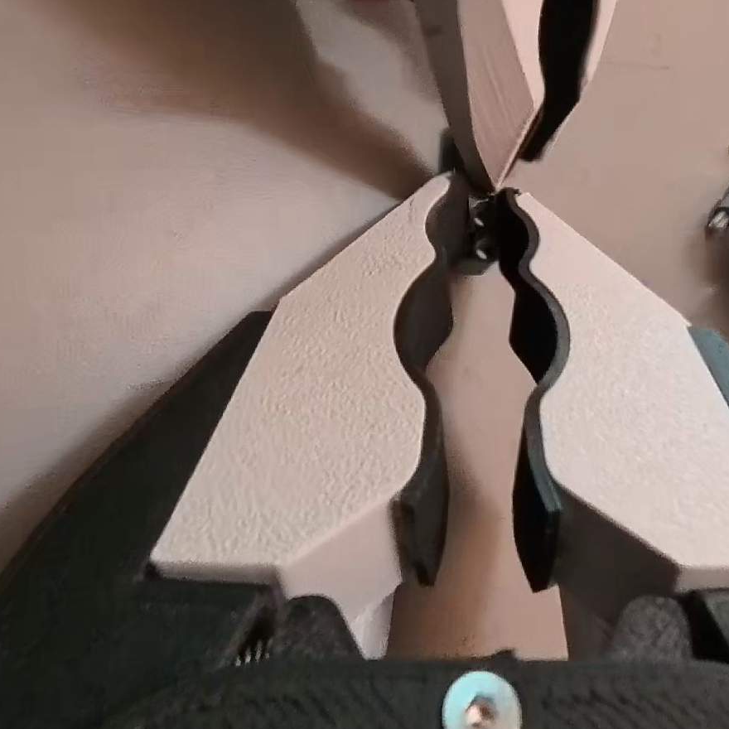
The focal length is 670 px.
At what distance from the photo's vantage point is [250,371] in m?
0.09

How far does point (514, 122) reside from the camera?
126mm

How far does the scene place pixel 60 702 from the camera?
0.07 metres

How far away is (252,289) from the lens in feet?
0.44

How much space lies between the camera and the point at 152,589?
71 mm

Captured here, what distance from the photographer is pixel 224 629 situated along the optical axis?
2.63 inches

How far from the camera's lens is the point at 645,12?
0.628 feet
